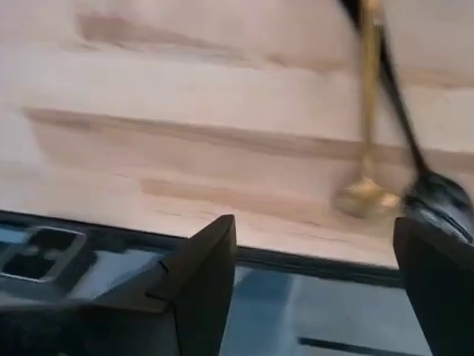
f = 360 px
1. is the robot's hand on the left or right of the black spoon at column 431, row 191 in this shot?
Left
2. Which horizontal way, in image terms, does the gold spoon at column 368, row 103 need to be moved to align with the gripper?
Left
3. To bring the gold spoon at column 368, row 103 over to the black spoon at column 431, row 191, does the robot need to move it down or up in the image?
Down
